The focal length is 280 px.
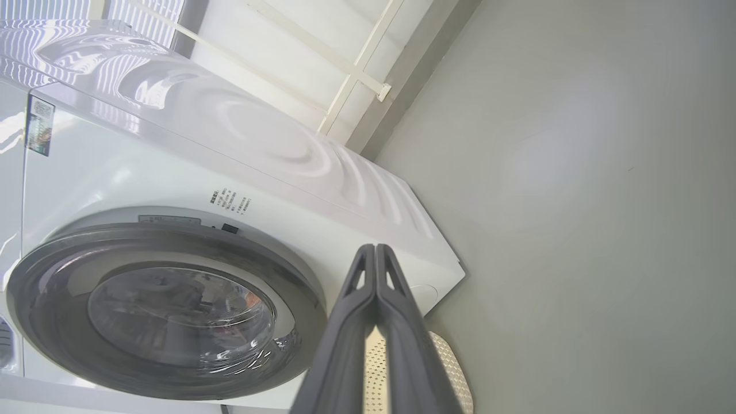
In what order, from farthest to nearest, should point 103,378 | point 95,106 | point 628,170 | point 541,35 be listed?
point 541,35 → point 103,378 → point 628,170 → point 95,106

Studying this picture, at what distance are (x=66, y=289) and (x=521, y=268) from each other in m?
0.71

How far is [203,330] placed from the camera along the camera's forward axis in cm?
58.6

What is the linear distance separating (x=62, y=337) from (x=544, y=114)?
0.97 metres

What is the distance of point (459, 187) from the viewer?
0.72m

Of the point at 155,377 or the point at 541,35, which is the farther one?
the point at 541,35

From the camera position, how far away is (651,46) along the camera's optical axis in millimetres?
440

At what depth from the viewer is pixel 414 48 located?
1.12 metres

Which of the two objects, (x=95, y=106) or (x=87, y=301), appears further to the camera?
(x=87, y=301)

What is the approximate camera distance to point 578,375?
37.7 centimetres

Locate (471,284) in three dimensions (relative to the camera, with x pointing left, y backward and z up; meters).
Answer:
(-0.221, -0.587, -0.116)

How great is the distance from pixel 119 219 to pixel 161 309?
21.8cm

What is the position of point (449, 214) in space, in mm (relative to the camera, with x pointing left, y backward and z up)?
(-214, -718, 37)

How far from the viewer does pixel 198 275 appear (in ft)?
1.46

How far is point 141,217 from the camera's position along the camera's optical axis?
14.00 inches

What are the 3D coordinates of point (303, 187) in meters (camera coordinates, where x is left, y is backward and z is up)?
(0.100, -0.459, 0.068)

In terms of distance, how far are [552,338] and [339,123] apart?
119.3cm

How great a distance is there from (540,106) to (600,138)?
0.17 meters

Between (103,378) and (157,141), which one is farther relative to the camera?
(103,378)

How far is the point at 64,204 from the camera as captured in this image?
341mm

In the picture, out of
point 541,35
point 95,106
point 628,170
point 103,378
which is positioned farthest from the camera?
point 541,35

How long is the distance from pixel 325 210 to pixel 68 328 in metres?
0.45

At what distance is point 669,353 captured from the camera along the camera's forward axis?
0.31 m
